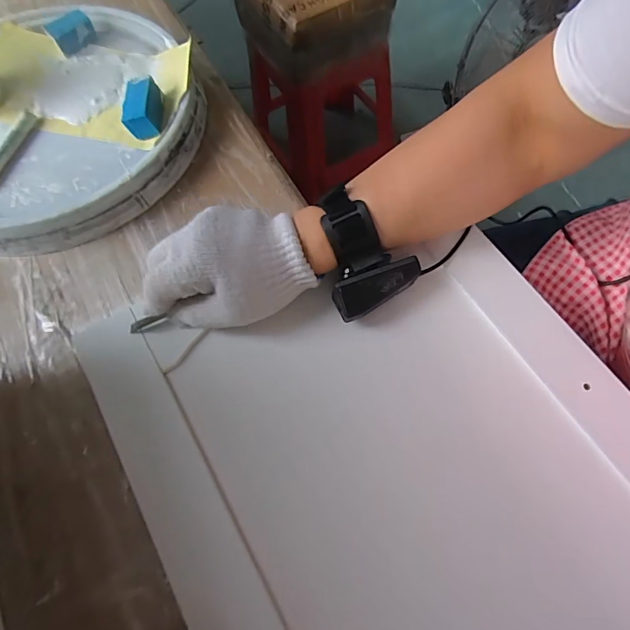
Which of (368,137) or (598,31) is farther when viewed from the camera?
(368,137)

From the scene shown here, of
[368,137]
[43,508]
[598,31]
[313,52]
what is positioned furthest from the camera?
[368,137]

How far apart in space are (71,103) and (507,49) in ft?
3.48

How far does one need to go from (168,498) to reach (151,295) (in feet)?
0.46

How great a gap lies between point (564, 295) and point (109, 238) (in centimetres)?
42.9

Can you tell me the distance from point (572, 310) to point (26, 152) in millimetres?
545

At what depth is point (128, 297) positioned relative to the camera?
387mm

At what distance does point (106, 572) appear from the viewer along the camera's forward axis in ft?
1.02

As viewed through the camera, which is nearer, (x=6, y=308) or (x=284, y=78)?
(x=6, y=308)

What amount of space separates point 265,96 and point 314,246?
1177 millimetres

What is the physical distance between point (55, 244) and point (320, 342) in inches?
9.88

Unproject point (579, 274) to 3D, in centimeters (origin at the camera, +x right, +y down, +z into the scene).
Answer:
(24.7, -3.8, 38.9)

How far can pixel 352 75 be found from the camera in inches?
39.89

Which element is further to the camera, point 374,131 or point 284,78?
point 374,131

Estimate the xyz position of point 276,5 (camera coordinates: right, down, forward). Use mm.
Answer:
(-76, -623, 844)

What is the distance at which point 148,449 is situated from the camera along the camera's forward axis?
1.076 ft

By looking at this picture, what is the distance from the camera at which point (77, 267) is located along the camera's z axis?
400 mm

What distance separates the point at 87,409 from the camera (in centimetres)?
35.6

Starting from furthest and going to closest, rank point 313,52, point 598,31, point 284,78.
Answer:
point 284,78 > point 313,52 > point 598,31

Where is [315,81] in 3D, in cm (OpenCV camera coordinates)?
(0.2, -54.2, 97.7)

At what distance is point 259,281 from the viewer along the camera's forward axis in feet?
1.02

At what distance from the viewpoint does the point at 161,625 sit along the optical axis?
301 mm

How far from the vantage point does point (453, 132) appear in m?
0.29
